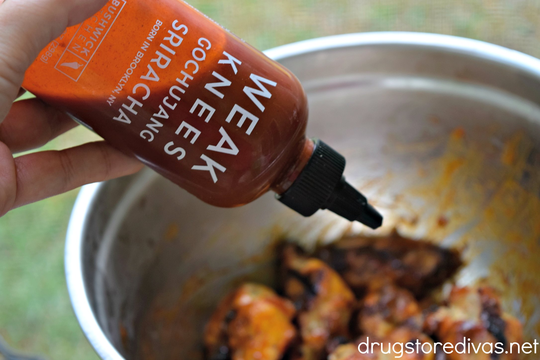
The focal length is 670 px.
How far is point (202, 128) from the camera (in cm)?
25.1
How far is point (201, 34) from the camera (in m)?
0.251
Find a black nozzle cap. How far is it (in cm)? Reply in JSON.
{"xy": [328, 189], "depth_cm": 28.0}
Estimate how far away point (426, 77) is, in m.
0.357
